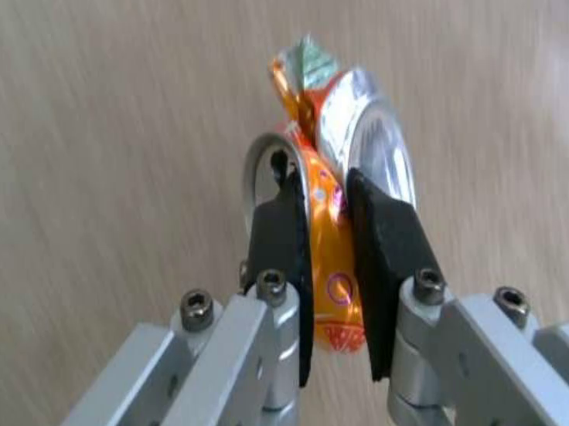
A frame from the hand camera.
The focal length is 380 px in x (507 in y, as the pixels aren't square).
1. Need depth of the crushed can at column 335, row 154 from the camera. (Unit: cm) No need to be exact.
14 cm
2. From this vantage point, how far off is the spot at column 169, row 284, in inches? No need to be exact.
9 in
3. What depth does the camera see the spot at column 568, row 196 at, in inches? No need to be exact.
14 in
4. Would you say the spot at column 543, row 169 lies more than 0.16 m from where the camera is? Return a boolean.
True
